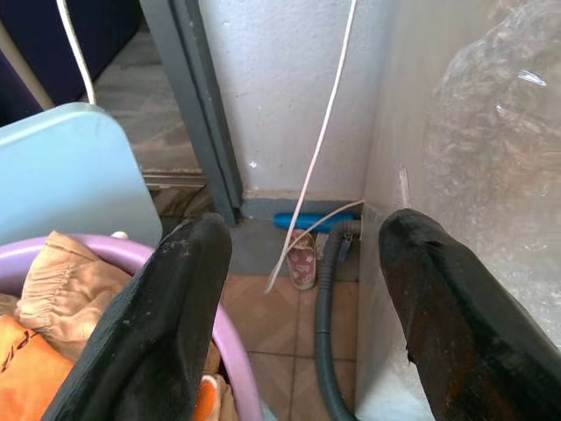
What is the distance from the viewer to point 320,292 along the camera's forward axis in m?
0.872

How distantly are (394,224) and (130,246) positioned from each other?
21.9 centimetres

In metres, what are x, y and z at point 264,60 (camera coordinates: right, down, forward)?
(-0.037, -0.288, 0.695)

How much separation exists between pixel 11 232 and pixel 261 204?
690 millimetres

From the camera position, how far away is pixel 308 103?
0.755 meters

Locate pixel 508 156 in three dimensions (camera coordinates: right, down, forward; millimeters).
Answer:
(86, -20, 135)

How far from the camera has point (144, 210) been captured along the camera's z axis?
0.379 m

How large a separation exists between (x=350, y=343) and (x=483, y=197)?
737 millimetres

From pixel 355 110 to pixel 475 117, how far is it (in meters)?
0.632

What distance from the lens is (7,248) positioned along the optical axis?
0.272 m

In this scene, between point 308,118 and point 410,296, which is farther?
point 308,118

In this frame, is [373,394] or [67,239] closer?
[67,239]

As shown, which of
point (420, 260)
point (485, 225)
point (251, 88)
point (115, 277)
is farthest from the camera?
point (251, 88)

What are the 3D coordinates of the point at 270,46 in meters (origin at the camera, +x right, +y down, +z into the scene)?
(-0.024, -0.305, 0.671)

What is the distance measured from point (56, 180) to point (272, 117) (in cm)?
54.2

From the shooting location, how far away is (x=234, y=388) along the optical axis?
8.03 inches

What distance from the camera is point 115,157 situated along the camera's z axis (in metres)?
0.335

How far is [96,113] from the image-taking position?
30.9 cm

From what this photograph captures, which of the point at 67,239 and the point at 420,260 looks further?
the point at 67,239

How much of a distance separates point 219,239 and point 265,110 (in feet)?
2.360

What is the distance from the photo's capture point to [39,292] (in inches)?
9.03

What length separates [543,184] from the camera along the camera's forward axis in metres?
0.127

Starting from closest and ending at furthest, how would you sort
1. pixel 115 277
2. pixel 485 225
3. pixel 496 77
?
1. pixel 496 77
2. pixel 485 225
3. pixel 115 277
